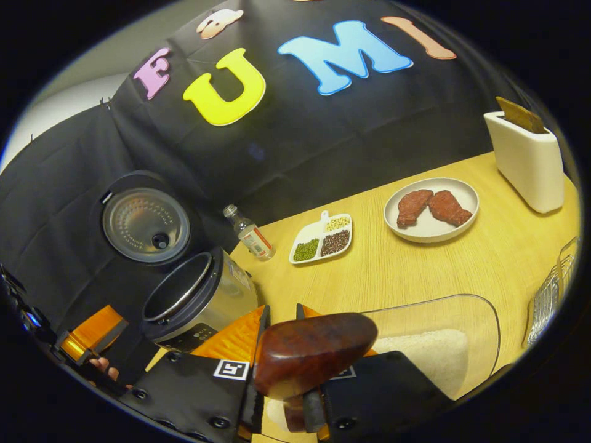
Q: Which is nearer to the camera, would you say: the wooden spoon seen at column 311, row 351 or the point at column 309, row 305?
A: wooden spoon seen at column 311, row 351
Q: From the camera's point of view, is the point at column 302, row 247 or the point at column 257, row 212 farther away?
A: point at column 257, row 212
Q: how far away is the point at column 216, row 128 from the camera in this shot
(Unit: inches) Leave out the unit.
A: 22.7
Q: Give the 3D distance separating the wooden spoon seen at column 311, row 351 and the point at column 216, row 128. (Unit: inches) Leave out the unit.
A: 28.6
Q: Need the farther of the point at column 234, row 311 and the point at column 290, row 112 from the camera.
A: point at column 290, row 112
